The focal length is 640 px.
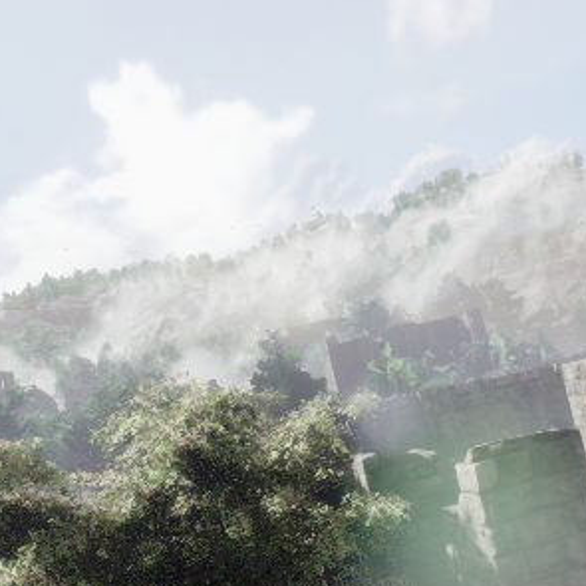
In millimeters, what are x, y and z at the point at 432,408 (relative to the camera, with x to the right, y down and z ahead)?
(4858, 4137, 21269)

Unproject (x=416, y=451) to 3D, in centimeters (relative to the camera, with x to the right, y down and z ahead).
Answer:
(230, 302, 1131)

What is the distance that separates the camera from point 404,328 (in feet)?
239

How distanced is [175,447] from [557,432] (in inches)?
174

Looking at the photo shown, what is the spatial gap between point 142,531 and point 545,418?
726 inches

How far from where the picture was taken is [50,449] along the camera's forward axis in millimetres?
44892

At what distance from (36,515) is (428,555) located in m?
6.35

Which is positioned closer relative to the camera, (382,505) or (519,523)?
(519,523)

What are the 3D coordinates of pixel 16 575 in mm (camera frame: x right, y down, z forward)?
(-2695, 2832, 6213)

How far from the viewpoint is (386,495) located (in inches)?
416

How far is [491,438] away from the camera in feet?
70.9

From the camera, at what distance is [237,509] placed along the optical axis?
6.83 meters

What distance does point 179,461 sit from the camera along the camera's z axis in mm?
7525

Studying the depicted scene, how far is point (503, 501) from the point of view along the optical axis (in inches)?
242

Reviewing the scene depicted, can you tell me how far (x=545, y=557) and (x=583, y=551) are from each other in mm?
440

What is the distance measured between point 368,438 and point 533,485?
15.1m

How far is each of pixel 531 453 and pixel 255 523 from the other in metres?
3.53

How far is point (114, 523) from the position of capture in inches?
278

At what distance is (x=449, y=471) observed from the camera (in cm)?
2055
